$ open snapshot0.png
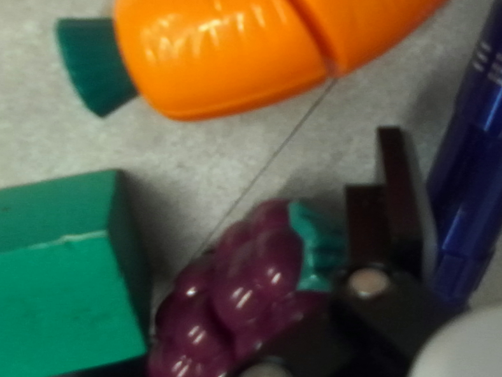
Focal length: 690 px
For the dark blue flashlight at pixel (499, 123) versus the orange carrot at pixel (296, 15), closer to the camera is the orange carrot.
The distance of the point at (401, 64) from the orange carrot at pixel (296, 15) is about 5 centimetres.
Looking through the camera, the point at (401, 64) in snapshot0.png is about 16 centimetres away.
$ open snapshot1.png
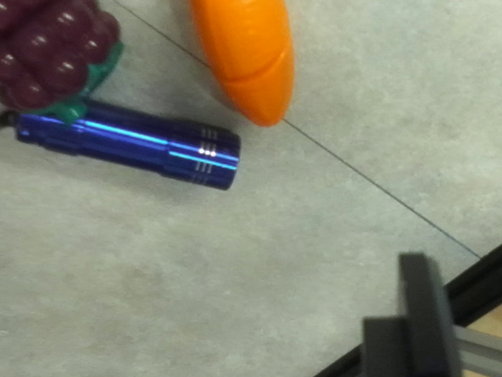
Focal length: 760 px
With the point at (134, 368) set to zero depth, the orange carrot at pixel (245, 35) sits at -18 centimetres.
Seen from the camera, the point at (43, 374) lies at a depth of 46 centimetres.
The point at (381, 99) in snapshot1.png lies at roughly 34 centimetres from the camera.
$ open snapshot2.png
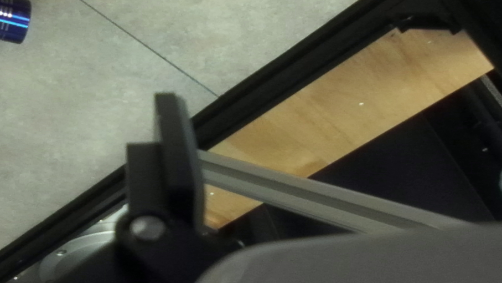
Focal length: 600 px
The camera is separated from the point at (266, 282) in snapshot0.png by 15 centimetres.
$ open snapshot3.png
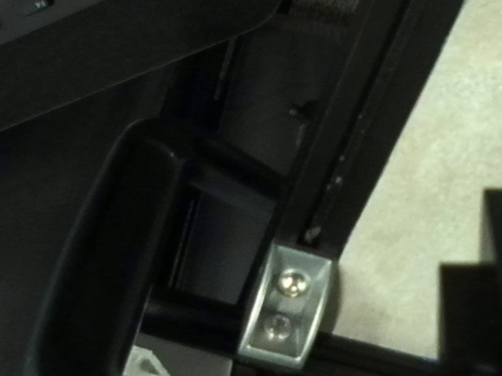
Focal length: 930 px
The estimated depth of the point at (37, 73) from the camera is 45 centimetres.
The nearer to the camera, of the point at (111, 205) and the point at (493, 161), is the point at (493, 161).
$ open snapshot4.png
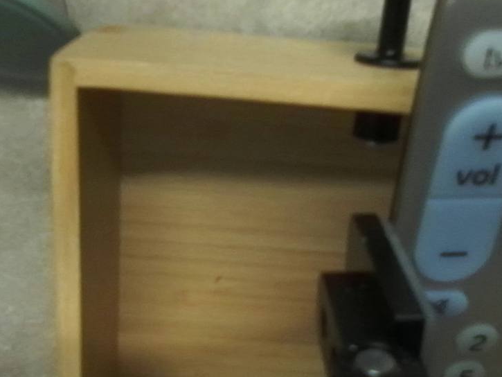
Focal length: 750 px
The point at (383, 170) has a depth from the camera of 24 centimetres.
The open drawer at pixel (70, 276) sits 18 centimetres from the camera.
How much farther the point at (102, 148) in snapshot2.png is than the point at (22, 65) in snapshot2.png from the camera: 8 centimetres.
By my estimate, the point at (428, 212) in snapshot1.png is 38 centimetres from the camera.
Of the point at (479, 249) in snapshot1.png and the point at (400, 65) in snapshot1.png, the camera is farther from the point at (479, 249) in snapshot1.png.
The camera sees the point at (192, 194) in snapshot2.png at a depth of 11 centimetres.
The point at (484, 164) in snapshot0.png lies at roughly 15 centimetres from the camera.
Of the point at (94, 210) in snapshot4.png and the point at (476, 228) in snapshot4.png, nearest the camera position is the point at (476, 228) in snapshot4.png.
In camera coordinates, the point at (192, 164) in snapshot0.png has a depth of 17 centimetres.
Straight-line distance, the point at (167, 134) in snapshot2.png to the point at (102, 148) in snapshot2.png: 32 centimetres.
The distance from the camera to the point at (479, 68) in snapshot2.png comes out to 48 centimetres.
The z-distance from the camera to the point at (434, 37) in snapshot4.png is 13 centimetres.
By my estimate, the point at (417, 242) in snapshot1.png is 40 centimetres from the camera.
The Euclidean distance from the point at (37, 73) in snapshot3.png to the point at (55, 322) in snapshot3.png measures 17 centimetres.
